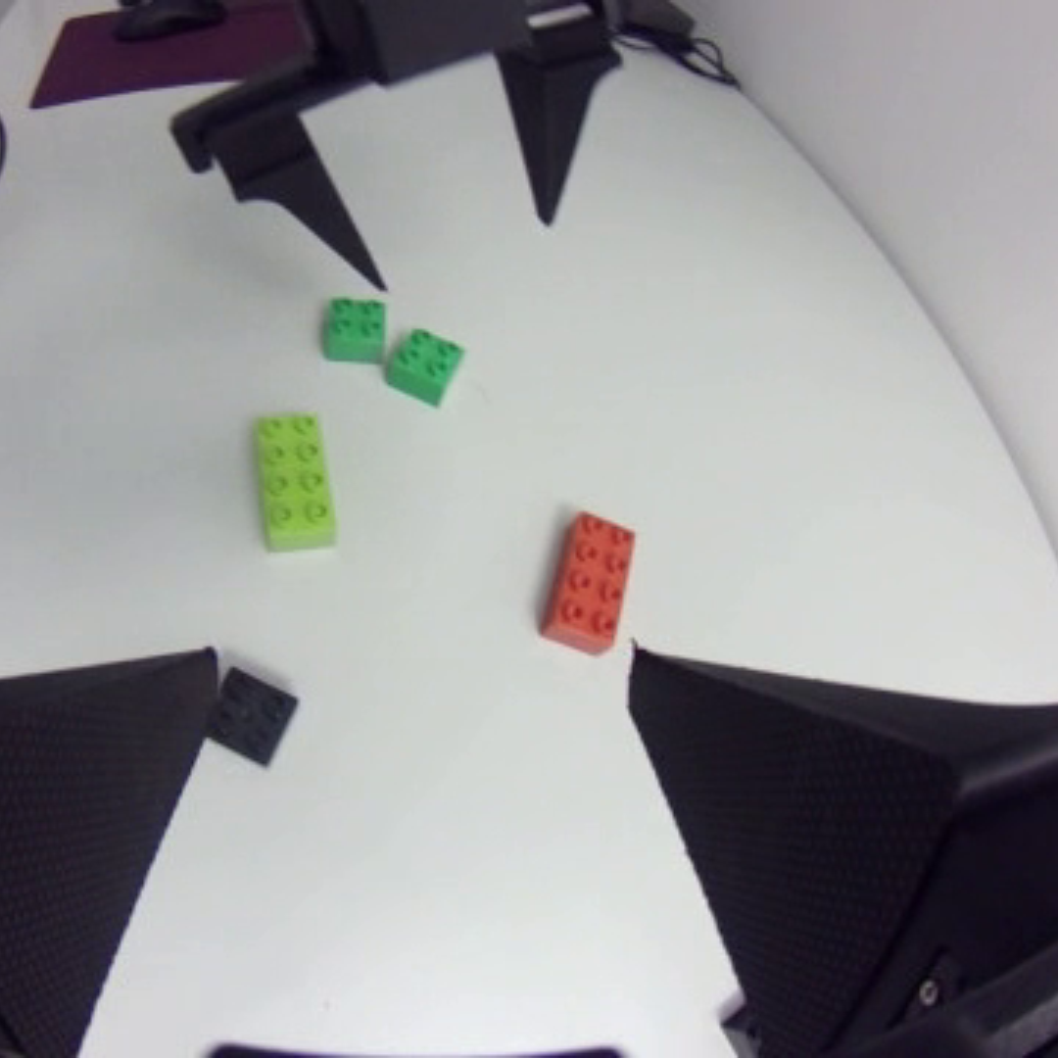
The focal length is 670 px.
If a grasp were aimed at the exact centre of this view, on which side of the gripper would the green bricks be, left or right?
Answer: left
If this photo were mirrored side-to-side, on which side of centre would the green bricks be: left or right?
Answer: right
